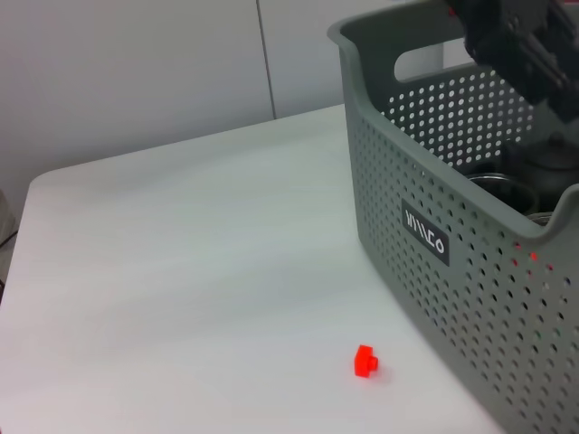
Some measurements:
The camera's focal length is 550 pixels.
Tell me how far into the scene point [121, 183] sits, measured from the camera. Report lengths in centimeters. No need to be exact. I'd estimate 68 cm.
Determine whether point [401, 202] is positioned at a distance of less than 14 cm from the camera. No.
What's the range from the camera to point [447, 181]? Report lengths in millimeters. About 278 mm from the camera.
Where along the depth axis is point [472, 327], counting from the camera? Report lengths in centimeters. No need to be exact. Roughly 32 cm.
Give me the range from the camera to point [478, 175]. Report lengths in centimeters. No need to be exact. Around 51 cm.
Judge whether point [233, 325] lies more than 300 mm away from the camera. Yes.
